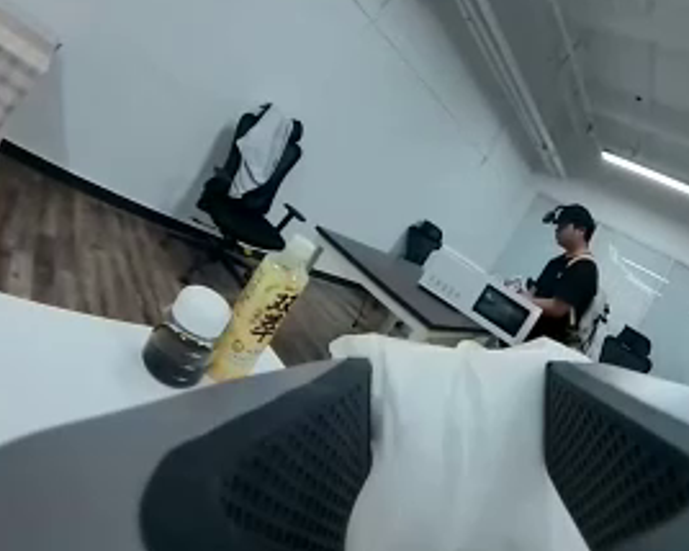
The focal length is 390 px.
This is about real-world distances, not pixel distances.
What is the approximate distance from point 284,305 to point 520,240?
5.183 meters

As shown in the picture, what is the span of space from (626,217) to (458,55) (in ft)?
10.178

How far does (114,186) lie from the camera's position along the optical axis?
2.364 meters

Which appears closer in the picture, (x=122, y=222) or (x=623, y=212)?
(x=122, y=222)

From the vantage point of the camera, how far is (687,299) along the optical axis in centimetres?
345.6

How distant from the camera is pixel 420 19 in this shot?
271.4 centimetres

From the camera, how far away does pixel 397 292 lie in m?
1.636

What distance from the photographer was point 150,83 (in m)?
2.119

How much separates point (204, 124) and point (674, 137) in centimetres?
462.4

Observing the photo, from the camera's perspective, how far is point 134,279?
78.59 inches

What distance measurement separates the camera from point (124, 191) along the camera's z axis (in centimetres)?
241.4

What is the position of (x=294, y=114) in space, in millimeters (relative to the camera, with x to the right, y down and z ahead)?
(-400, -1126, 2693)

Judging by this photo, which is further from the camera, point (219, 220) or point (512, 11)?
point (512, 11)

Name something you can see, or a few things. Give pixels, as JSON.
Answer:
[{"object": "tissue", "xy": [456, 521]}]

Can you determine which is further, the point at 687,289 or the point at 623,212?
the point at 623,212

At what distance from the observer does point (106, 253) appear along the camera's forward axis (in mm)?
2012

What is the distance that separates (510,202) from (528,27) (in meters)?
2.473

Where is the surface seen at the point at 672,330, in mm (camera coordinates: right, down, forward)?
(3660, 861, 3534)
